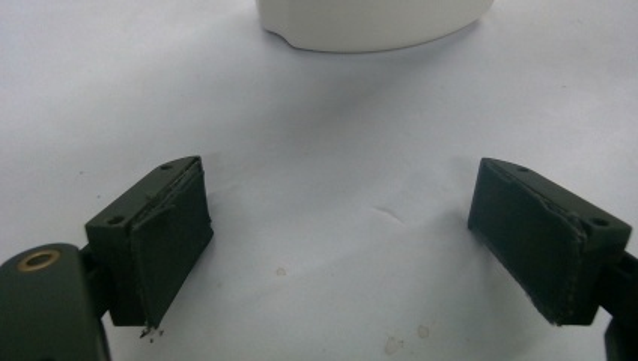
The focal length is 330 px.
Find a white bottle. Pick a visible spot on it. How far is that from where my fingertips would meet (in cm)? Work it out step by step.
Where the fingertips would meet: at (348, 186), depth ≈ 11.2 cm
White bottle: at (372, 23), depth ≈ 12.6 cm
Forward = object depth - fingertip depth = 12.6 - 11.2 = 1.4 cm
Right of the fingertips ≈ 1.1 cm
Down from the fingertips ≈ -6.3 cm
Total distance = √(forward² + right² + down²) = √(1.4² + 1.1² + (-6.3)²) = 6.5 cm
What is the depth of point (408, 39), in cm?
13.4
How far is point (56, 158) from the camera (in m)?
0.111
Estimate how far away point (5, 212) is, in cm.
10.3
